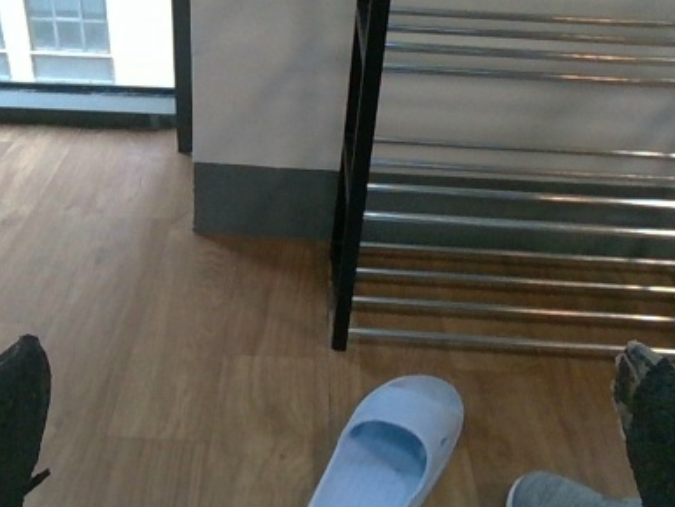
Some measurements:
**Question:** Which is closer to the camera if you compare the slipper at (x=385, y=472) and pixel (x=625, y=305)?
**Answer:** the slipper at (x=385, y=472)

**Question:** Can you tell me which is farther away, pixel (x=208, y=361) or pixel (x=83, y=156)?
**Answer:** pixel (x=83, y=156)

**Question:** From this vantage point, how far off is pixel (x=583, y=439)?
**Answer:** 74.8 cm

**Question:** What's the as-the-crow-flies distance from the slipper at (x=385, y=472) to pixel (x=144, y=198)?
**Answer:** 62.3 cm

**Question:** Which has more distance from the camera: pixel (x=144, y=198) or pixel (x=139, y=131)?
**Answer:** pixel (x=139, y=131)

